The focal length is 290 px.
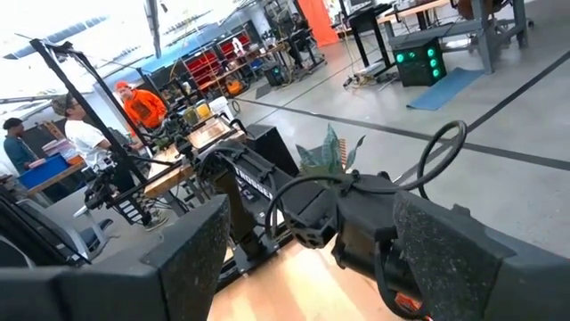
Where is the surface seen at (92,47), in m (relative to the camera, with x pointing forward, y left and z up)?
(4.559, 3.067, 1.802)

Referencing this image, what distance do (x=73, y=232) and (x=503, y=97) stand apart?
387.0 centimetres

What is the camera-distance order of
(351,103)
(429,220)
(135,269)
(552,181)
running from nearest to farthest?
1. (135,269)
2. (429,220)
3. (552,181)
4. (351,103)

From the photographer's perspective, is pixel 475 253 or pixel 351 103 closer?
pixel 475 253

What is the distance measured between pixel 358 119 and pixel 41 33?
4784 millimetres

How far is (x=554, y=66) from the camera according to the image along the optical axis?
2462mm

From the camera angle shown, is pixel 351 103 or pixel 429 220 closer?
pixel 429 220

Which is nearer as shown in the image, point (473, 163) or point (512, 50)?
point (473, 163)

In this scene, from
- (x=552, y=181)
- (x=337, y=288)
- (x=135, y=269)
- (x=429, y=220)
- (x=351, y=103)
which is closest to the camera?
(x=135, y=269)

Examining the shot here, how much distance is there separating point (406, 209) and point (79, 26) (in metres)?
5.76

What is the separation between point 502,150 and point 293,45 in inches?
181.31

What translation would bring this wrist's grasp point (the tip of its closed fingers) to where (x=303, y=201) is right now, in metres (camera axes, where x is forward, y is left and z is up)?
(0.260, -0.013, -0.033)

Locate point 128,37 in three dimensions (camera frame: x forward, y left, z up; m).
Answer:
(4.716, 2.567, 2.038)

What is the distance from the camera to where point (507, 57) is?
3.01 metres

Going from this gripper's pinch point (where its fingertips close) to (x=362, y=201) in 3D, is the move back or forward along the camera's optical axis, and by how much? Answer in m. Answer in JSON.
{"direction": "forward", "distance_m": 0.169}

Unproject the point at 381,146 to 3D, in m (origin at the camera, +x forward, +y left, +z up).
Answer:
(2.719, -0.917, 0.133)

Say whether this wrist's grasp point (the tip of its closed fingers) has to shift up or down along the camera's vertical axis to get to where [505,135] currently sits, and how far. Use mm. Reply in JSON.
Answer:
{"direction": "up", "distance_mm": 201}

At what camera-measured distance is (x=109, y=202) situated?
1903mm

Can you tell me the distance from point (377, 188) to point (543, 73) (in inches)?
123.39

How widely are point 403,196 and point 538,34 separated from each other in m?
4.31

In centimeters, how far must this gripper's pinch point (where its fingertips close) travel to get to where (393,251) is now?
22.7

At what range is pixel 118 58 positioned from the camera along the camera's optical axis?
4758 mm

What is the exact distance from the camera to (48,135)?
4086 millimetres

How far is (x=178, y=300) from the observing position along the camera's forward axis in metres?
0.07

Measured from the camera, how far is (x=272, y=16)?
5539mm

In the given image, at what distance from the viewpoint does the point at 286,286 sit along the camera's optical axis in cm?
67.8

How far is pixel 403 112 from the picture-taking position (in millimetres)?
3074
